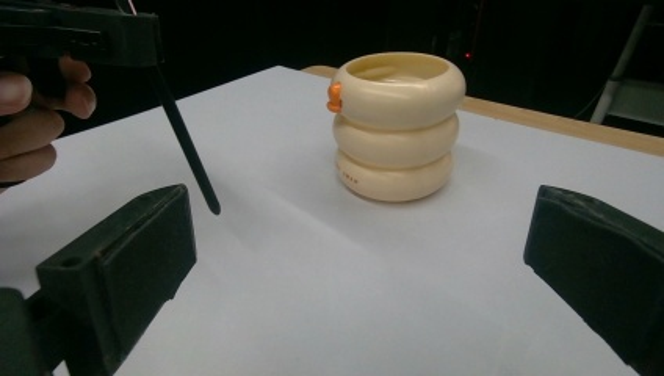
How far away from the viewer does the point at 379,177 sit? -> 26.3 cm
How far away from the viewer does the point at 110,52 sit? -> 16.4 cm
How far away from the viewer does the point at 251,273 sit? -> 22.8 cm
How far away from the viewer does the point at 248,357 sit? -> 18.1 cm
